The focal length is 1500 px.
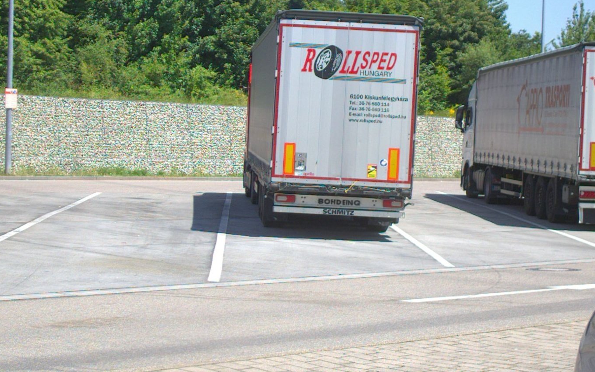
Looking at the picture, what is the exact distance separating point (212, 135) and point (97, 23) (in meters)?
5.90

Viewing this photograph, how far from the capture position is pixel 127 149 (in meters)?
51.8

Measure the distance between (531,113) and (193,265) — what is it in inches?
775

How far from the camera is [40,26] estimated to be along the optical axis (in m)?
52.7

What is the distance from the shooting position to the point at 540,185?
3808cm

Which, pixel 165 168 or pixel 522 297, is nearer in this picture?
pixel 522 297

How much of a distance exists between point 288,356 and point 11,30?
43193mm

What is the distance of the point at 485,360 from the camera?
10.8 metres

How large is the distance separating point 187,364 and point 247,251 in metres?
12.6

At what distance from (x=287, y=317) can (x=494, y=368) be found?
4.64 metres

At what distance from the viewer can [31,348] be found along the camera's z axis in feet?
38.3

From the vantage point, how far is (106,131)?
51193 mm

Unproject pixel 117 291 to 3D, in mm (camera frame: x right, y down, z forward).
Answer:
(-2099, 1219, 17496)

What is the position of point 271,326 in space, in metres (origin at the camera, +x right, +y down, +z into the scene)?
(-0.24, 1.27, 13.67)

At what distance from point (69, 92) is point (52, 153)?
3.19 metres

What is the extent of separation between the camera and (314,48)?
2655cm

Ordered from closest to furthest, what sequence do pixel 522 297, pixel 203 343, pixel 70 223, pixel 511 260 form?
pixel 203 343, pixel 522 297, pixel 511 260, pixel 70 223

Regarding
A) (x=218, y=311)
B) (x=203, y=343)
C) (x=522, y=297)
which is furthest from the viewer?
(x=522, y=297)

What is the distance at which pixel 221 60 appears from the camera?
5961cm

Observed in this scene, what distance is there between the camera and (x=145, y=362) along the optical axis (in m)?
10.9

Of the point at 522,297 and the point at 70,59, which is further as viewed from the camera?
the point at 70,59

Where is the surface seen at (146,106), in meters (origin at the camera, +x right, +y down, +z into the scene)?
(-5.29, -2.76, 52.71)

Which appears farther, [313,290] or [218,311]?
[313,290]
